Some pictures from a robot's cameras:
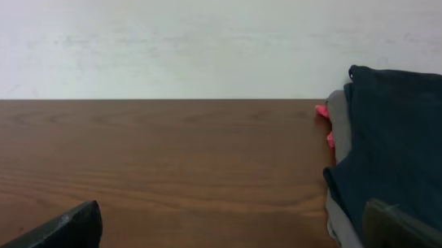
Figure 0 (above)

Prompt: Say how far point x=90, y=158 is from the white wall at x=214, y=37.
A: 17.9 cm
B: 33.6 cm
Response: B

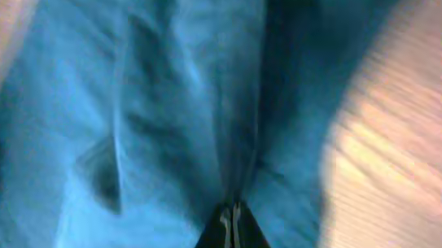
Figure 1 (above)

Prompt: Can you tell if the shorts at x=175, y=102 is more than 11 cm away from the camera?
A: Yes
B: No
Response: A

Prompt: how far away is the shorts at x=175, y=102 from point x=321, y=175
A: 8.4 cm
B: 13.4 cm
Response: B

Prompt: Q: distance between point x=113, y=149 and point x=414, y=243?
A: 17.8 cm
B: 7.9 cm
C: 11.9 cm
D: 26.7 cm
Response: D

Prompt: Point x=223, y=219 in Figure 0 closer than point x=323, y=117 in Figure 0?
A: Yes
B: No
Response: A

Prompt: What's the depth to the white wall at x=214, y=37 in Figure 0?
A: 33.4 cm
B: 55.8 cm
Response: B

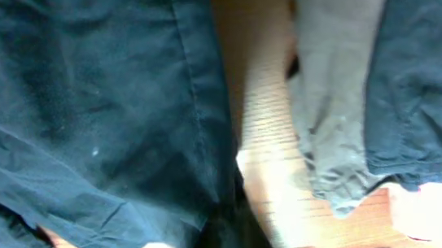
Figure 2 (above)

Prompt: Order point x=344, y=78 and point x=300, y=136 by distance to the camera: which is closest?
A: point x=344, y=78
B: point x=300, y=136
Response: A

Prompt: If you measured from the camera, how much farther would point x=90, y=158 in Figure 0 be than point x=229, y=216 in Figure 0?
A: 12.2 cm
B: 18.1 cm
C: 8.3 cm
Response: A

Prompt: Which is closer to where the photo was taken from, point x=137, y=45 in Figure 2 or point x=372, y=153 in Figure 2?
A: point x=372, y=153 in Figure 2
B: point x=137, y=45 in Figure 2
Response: B

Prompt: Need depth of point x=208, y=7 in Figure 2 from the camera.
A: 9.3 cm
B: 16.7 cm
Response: B

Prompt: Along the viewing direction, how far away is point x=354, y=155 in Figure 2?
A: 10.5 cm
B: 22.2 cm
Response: B

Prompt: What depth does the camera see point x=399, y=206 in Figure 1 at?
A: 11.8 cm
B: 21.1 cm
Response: B

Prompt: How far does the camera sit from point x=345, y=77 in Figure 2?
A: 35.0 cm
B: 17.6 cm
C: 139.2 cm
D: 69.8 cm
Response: B

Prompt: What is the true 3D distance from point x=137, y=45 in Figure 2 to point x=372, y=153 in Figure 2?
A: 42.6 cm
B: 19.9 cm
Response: B

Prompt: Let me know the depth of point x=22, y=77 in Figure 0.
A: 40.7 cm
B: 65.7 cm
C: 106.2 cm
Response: B

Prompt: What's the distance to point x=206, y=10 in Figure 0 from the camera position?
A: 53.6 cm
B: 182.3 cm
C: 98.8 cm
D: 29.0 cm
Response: A

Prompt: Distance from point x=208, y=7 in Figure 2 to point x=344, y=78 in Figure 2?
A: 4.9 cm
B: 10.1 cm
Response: B

